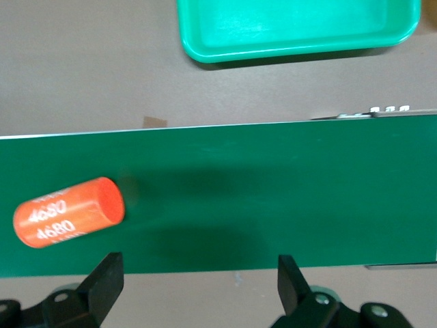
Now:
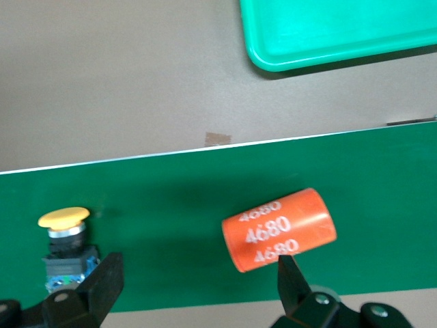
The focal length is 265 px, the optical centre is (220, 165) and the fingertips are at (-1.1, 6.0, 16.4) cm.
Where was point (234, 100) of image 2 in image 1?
[171, 87]
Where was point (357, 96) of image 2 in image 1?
[285, 91]
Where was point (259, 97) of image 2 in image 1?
[195, 86]
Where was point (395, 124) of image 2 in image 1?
[318, 119]
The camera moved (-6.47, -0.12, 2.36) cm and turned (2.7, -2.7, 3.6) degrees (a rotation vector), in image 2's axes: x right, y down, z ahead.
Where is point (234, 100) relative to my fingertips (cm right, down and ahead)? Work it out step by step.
Same point in image 1: (171, 87)
Lens distortion: small
Without the rotation = (171, 87) rotated by (-2.7, 2.7, -3.6) degrees = (180, 104)
Shift in x = 180 - 234 = -54 px
Pixels from centre = 180 - 220 = -40 px
Depth = (focal length * move right - pixels from centre * move ahead) / shift = (265 * (-6.47) - (-40) * 2.36) / (-54) = (-1714.55 - (-94.4)) / (-54) = -1620.15 / (-54) = 30.0 cm
Right of the camera = (x - centre x) * depth / focal length = (234 - 220) * 30.0 / 265 = 1.6 cm
Down from the camera = (y - centre y) * depth / focal length = (100 - 165) * 30.0 / 265 = -7.4 cm
Offset = (right, down, depth) - fingertips = (1.6, -7.4, 30.0) - (-1.1, 6.0, 16.4) = (2.7, -13.4, 13.6) cm
Between the fingers? no
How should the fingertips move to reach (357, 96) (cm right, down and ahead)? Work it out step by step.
Same point in image 1: (285, 91)
Lens distortion: small
Without the rotation = (285, 91) rotated by (-2.7, 2.7, -3.6) degrees = (293, 99)
Shift in x = 293 - 357 = -64 px
Pixels from centre = 293 - 220 = 73 px
Depth = (focal length * move right - pixels from centre * move ahead) / shift = (265 * (-6.47) - 73 * 2.36) / (-64) = (-1714.55 - 172.28) / (-64) = -1886.83 / (-64) = 29.5 cm
Right of the camera ~ 15.5 cm
Down from the camera ~ -7.7 cm
Offset = (right, down, depth) - fingertips = (15.5, -7.7, 29.5) - (-1.1, 6.0, 16.4) = (16.6, -13.7, 13.1) cm
Between the fingers? no
